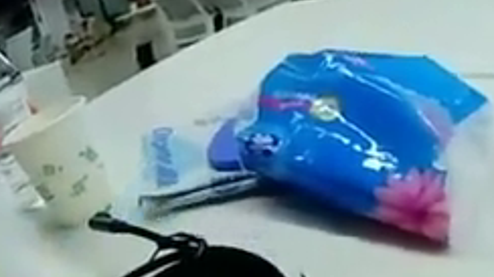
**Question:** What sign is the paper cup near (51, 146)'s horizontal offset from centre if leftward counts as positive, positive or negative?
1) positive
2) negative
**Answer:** 1

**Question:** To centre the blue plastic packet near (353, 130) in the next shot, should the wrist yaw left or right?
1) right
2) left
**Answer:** 1

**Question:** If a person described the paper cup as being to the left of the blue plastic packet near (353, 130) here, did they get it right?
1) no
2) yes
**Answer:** 2

